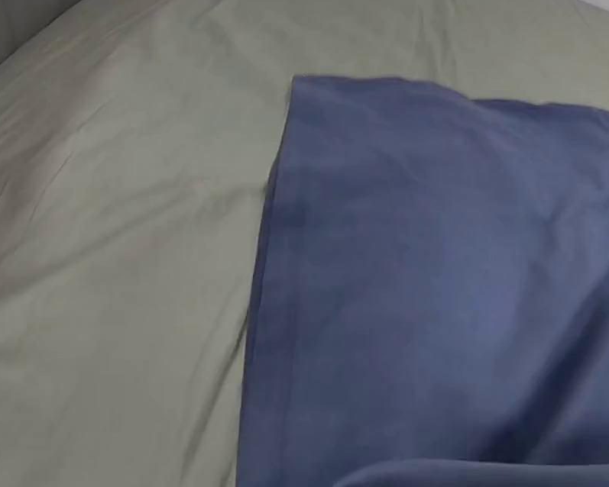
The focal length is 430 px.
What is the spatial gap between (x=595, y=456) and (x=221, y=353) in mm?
195

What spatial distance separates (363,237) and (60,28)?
23.19 inches

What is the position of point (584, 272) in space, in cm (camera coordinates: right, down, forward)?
(18.2, 1.2, 24.7)

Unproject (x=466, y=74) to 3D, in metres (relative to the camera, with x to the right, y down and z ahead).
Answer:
(0.165, -0.184, 0.423)

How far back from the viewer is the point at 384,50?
17.50 inches

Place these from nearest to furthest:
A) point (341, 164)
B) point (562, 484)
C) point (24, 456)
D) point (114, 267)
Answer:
point (562, 484) → point (24, 456) → point (114, 267) → point (341, 164)

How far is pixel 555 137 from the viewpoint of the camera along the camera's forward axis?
13.31 inches

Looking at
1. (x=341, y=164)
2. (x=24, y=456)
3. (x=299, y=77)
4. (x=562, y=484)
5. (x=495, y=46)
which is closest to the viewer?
(x=562, y=484)

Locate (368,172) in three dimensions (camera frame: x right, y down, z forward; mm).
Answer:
(43, -49, 297)

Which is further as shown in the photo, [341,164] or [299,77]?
[299,77]

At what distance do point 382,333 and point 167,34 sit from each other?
442 millimetres

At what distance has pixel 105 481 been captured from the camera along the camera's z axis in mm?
164

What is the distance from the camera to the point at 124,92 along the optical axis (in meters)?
0.381

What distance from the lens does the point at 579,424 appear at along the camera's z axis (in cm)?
17.4

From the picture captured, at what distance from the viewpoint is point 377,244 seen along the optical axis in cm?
25.3

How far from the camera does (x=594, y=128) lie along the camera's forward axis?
1.141ft

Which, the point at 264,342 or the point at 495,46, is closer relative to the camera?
the point at 264,342

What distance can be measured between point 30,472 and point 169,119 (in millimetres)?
279

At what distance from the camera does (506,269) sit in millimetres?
245

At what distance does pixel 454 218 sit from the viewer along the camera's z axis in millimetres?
269

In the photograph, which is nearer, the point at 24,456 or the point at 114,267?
the point at 24,456

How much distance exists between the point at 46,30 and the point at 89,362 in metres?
0.597

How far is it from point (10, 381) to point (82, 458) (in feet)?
0.217
